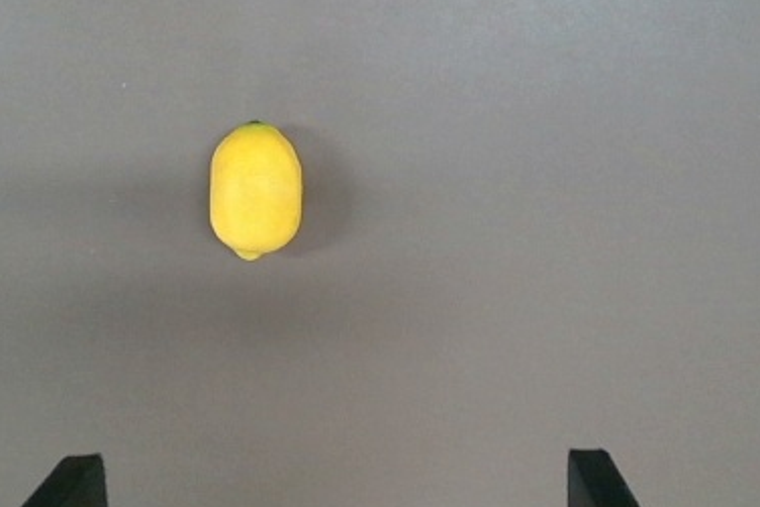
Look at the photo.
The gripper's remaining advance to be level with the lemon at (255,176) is 0.338 m.
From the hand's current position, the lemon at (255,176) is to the left.
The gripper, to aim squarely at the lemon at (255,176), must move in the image up.
